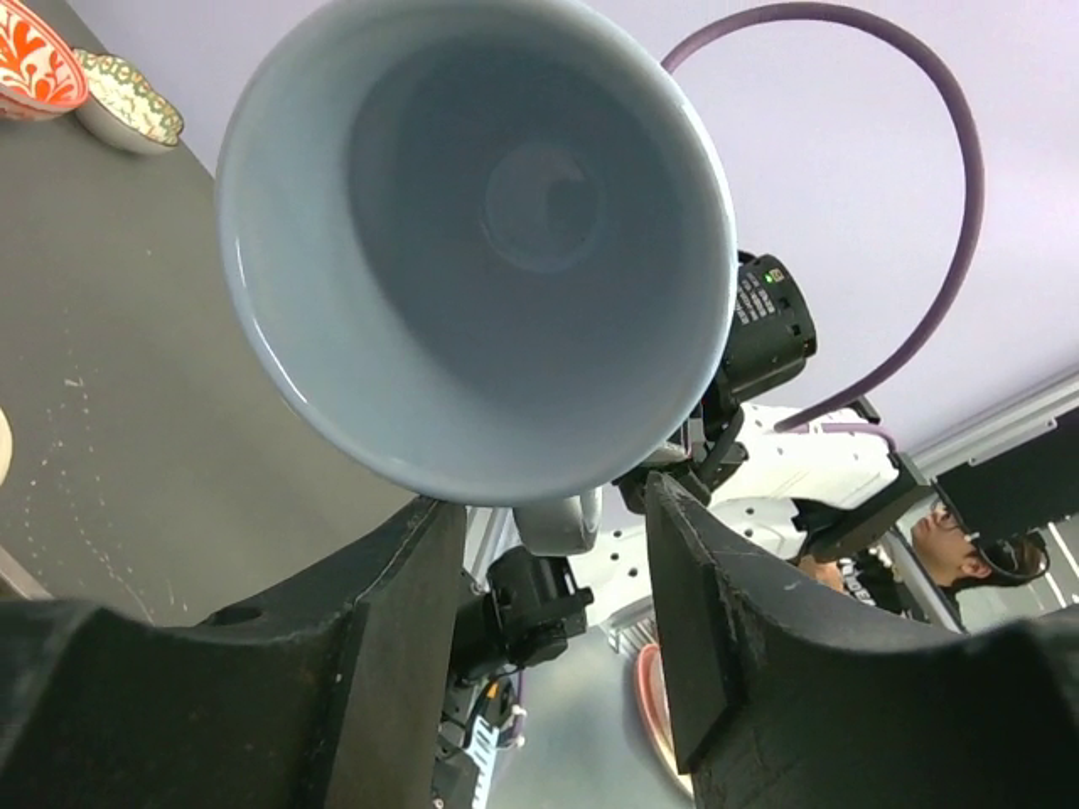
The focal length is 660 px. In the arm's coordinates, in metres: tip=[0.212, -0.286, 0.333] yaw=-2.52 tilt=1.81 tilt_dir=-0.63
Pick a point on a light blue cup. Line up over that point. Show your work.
Light blue cup: at (477, 219)
Spot straight below the gripper: below the picture
Error right in the picture ≈ -0.053 m
Error up in the picture ≈ 0.020 m
Picture right, in the arm's axes = (cos(yaw), sin(yaw)) = (cos(-2.52), sin(-2.52)) = (-0.813, -0.582)
Picture up, in the arm's axes = (-sin(yaw), cos(yaw)) = (0.582, -0.813)
Move = error right × picture right + error up × picture up = -0.053 × (-0.813, -0.582) + 0.020 × (0.582, -0.813) = (0.055, 0.015) m
Goal = tip + move = (0.212, -0.286) + (0.055, 0.015) = (0.267, -0.271) m
Distance to move = √(0.055² + 0.015²) = 0.057 m
Lined up before moving (within 0.02 m)? 0.057 ≥ 0.02, so no
